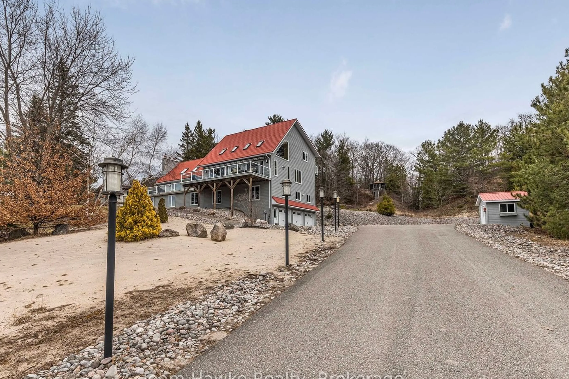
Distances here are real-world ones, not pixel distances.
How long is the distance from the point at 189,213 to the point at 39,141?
9578mm

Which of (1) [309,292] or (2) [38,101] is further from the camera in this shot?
(2) [38,101]

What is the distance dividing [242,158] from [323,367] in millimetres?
21472

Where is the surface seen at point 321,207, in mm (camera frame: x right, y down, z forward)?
(1613, 815, 12690)

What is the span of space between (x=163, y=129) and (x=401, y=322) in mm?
28067

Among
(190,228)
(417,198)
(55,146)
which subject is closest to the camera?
(190,228)

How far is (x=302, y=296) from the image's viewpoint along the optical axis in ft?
17.0

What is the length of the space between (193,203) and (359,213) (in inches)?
690

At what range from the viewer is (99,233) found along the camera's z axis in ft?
42.8

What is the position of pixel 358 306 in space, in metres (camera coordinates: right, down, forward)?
(1.17, 1.86, 4.60)

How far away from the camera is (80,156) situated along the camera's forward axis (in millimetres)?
21358

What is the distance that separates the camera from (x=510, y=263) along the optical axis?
25.0ft

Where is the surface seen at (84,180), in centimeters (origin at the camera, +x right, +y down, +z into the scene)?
(-1189, -51, 1623)

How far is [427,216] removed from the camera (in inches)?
1450

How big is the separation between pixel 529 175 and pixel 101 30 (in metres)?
22.5

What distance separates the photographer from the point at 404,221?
97.3 ft

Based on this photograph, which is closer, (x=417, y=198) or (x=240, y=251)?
(x=240, y=251)

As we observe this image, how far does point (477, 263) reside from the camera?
7.70 metres

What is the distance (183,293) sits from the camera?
211 inches

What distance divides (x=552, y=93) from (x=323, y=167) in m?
27.5

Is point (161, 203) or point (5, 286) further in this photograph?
point (161, 203)

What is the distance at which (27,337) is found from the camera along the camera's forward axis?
3644 mm

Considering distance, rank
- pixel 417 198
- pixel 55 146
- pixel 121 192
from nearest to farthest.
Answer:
pixel 121 192
pixel 55 146
pixel 417 198
